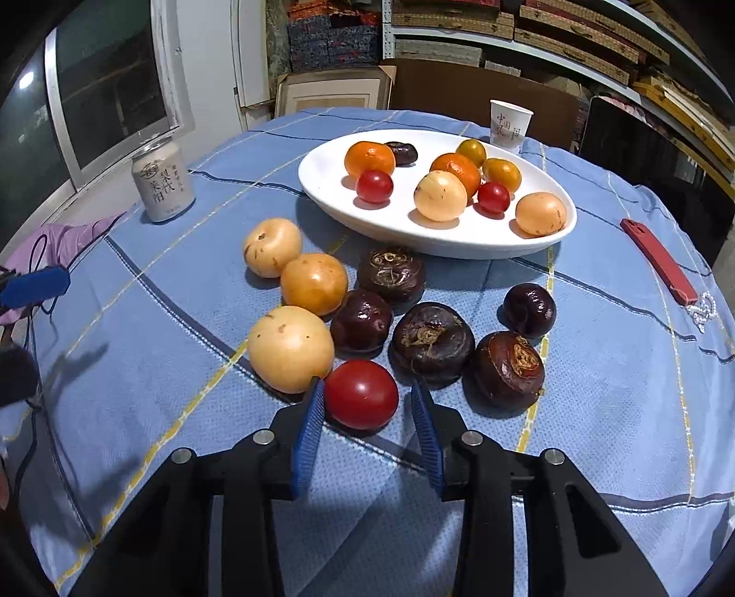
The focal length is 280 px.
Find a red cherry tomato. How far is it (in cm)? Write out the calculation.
Position in the image: (362, 394)
Endpoints: (323, 392), (399, 400)
Span in the image = sqrt((399 - 323)^2 + (400 - 392)^2) = 76 px
Actual span: about 3.2 cm
Distance from the camera = focal length * actual span / span in the image = 280 * 3.2 / 76 = 11.8 cm
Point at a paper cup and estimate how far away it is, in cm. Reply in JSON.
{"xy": [509, 125], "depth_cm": 33.0}
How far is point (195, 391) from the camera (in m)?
0.132
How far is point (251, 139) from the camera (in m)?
0.396
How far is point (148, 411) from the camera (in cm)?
12.1
